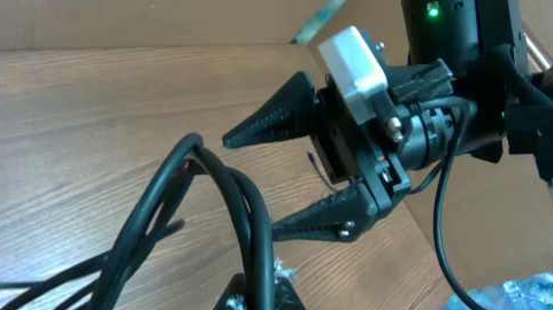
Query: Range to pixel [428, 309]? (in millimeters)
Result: Approximately 867 millimeters.
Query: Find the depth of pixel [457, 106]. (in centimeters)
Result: I'd estimate 26.0 centimeters.
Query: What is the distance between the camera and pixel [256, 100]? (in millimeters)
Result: Approximately 895 millimeters.
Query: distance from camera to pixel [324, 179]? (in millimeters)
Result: Looks like 886 millimeters.
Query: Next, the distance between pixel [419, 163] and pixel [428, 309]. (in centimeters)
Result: Close to 74.1 centimeters.
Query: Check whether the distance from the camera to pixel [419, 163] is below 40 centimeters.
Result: Yes.
